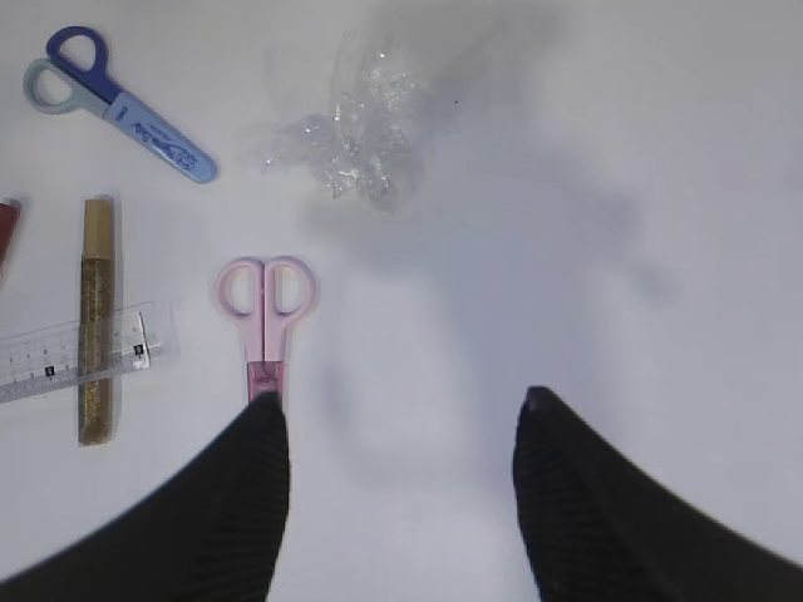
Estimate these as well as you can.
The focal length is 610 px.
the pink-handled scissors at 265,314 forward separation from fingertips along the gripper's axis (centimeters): 19.1
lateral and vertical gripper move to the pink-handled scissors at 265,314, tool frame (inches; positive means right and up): -2.6, -3.1
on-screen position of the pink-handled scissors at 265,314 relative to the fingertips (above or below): above
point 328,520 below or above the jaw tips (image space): below
